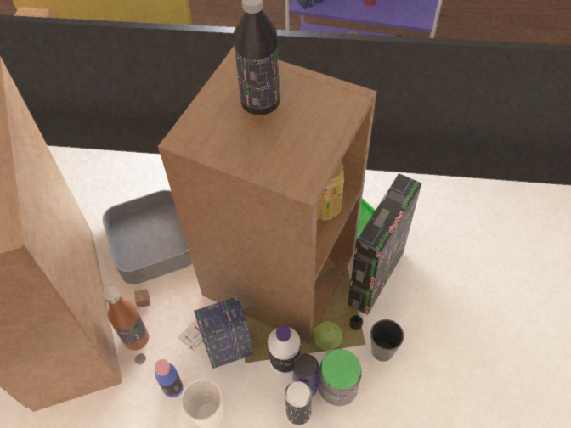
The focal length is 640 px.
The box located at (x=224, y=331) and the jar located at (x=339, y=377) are 0.25 m apart.
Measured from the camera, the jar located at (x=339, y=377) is 1.27 m away.
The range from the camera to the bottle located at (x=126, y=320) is 1.32 m.
